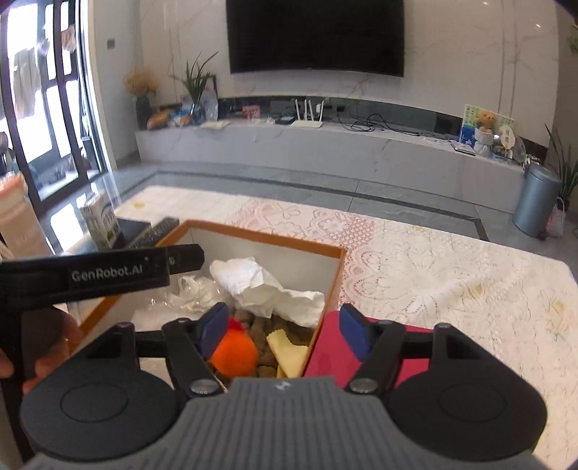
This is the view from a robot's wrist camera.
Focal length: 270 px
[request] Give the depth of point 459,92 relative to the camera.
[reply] 124 cm
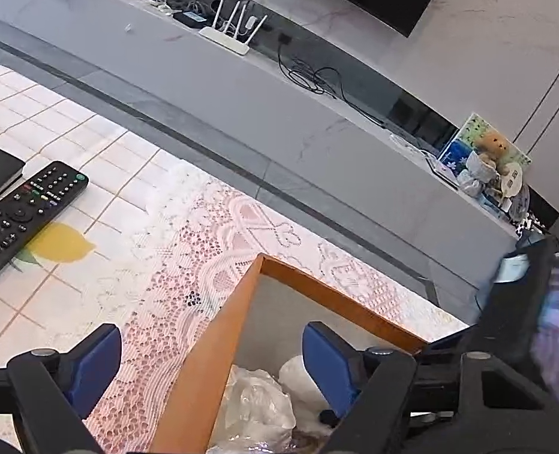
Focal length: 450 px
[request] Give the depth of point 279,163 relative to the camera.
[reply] 171 cm
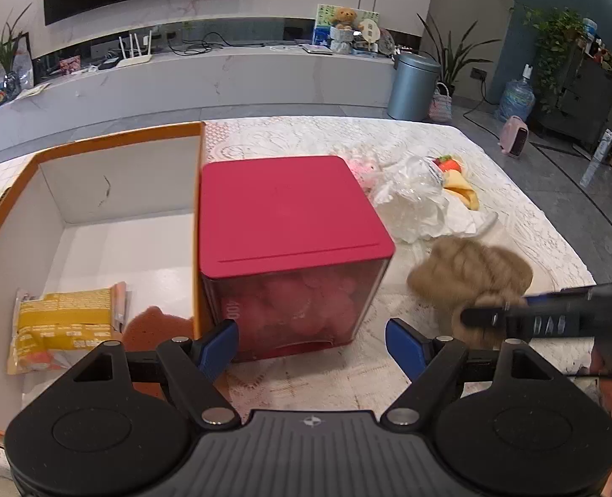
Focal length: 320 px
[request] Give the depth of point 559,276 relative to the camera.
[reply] 35 cm
